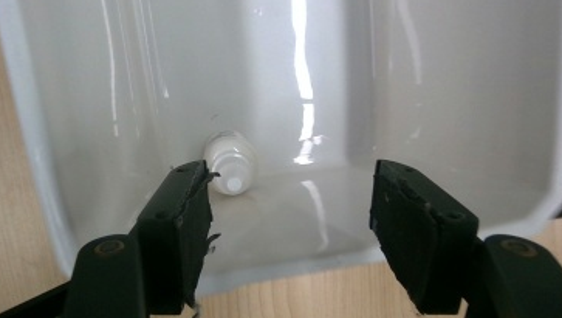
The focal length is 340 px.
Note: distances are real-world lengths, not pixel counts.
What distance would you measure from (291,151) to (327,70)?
6.0 cm

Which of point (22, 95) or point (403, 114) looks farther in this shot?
point (403, 114)

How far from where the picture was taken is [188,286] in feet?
0.246

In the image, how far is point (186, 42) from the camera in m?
0.213

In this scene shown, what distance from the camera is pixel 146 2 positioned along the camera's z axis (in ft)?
0.674

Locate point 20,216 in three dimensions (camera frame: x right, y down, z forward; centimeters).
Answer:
(-17.1, 3.8, 21.1)

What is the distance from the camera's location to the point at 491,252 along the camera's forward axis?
66 mm

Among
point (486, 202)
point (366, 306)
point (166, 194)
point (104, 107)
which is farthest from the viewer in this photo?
point (366, 306)

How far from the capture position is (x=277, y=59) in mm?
225

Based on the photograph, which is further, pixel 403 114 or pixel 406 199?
pixel 403 114

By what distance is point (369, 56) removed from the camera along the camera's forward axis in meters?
0.235

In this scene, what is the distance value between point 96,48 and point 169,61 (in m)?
0.042

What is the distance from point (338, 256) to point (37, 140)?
99 mm

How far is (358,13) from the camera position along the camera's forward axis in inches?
9.04

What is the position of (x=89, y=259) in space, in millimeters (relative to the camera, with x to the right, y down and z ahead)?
(-36, 19, 61)

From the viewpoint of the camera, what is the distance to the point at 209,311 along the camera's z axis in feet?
0.796

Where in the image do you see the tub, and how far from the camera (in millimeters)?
(53, 174), 94 millimeters
